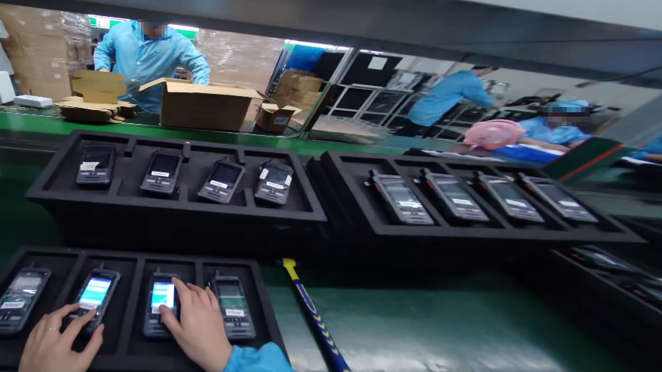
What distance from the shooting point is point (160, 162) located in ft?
1.150

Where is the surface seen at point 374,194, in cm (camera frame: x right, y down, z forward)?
(6.9, 1.8, 55.1)

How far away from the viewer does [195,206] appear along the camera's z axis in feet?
1.120

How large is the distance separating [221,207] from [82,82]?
4.643 feet

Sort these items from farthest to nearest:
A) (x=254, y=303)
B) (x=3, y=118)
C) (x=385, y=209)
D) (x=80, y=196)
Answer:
(x=3, y=118) → (x=385, y=209) → (x=254, y=303) → (x=80, y=196)

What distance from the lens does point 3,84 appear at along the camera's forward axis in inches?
21.55

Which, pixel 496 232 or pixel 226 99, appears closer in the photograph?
pixel 496 232

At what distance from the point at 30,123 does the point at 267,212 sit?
1645 millimetres

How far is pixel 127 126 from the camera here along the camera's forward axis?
0.981 metres

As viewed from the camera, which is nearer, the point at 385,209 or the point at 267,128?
the point at 385,209

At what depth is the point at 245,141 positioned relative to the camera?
4.801 ft

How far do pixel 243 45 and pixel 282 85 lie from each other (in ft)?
4.259

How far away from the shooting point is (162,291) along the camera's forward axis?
35.6 centimetres

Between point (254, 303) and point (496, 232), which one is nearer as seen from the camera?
point (254, 303)

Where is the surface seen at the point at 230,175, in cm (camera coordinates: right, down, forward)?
(-15.6, -2.1, 42.1)

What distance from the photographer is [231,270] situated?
477 millimetres

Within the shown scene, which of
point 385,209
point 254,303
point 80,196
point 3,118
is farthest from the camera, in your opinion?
point 3,118

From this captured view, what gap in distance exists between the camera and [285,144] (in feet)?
5.252

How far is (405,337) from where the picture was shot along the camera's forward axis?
1.993 feet

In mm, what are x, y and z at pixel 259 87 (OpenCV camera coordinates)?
(-797, -1832, 3266)

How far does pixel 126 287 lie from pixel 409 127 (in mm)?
4989

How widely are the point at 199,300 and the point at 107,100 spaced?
136.7 centimetres

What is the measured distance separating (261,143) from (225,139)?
273mm
